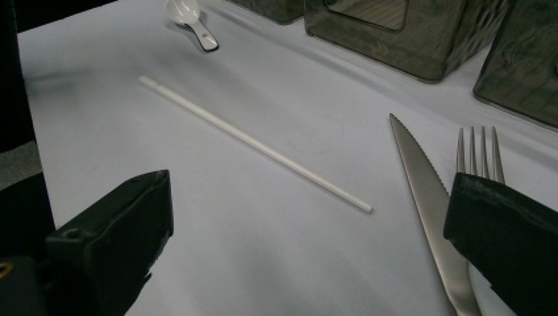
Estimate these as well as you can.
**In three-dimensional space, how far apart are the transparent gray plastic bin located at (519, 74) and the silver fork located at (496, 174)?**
6.6 cm

